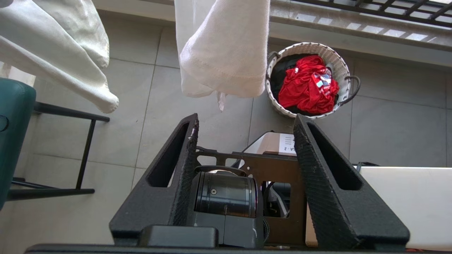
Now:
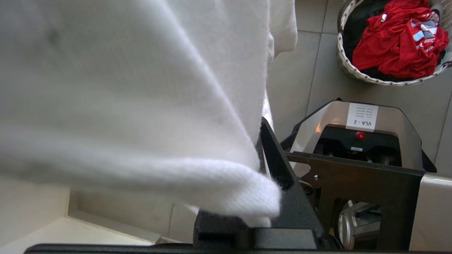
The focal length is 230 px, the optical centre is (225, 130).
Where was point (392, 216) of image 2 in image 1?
[297, 189]
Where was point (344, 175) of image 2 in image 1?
[266, 165]
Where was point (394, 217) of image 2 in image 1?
[299, 190]
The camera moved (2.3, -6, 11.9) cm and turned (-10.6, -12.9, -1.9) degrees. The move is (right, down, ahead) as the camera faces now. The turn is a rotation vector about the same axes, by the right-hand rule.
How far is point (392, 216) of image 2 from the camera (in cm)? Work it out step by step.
In image 1: (297, 189)
Lens distortion: small
Without the rotation = (297, 189) rotated by (10.6, 12.9, 1.9) degrees = (354, 152)
Disparity in y = 152 - 216 = -64 px
Pixels from centre = 152 - 130 = 22 px
Depth = (focal length * move down - pixels from centre * move ahead) / disparity = (230 * (-6) - 22 * 11.9) / (-64) = (-1380 - 261.8) / (-64) = -1641.8 / (-64) = 25.7 cm
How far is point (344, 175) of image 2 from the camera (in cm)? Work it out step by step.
In image 1: (266, 165)
Lens distortion: small
Without the rotation = (266, 165) rotated by (10.6, 12.9, 1.9) degrees = (321, 125)
Disparity in y = 125 - 175 = -50 px
Pixels from centre = 125 - 130 = -5 px
Depth = (focal length * move down - pixels from centre * move ahead) / disparity = (230 * (-6) - (-5) * 11.9) / (-50) = (-1380 - (-59.5)) / (-50) = -1320.5 / (-50) = 26.4 cm
